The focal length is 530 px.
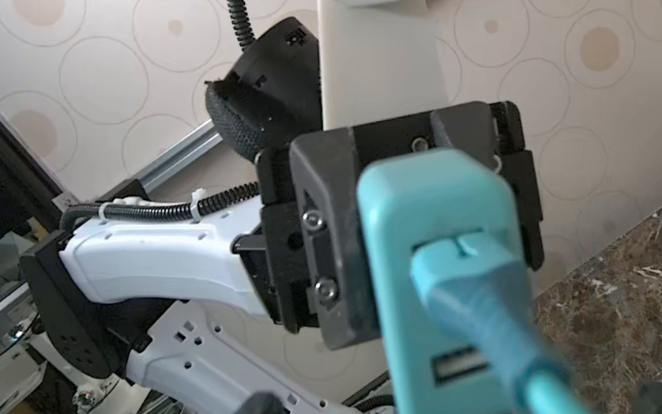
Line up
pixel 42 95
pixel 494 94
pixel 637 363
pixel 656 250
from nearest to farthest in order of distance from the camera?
pixel 637 363 → pixel 656 250 → pixel 494 94 → pixel 42 95

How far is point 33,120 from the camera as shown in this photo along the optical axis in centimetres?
76.1

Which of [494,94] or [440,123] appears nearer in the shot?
[440,123]

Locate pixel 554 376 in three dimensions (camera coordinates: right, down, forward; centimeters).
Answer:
(2.2, 1.5, 5.1)

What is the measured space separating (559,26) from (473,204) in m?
0.667

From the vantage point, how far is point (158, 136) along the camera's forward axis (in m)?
0.754

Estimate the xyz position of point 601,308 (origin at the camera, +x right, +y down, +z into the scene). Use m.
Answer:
(0.324, 0.117, 0.610)

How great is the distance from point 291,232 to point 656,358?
1.570ft

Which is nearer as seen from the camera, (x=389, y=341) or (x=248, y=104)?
(x=389, y=341)

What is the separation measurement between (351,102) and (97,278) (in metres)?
0.292

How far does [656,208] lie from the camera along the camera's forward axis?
0.720 meters

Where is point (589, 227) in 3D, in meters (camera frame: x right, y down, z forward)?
(0.381, 0.033, 0.740)

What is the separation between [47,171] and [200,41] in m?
0.250

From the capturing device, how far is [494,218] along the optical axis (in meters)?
0.086

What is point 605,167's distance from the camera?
708 mm

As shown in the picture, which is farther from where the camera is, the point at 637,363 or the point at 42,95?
the point at 42,95

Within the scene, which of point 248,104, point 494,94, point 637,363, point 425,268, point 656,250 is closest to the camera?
point 425,268

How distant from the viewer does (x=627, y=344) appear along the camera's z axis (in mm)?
547

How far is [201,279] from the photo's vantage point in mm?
375

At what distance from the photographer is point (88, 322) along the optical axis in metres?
0.452

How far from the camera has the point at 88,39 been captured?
71.9 centimetres

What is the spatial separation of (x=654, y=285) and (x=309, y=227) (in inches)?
21.76
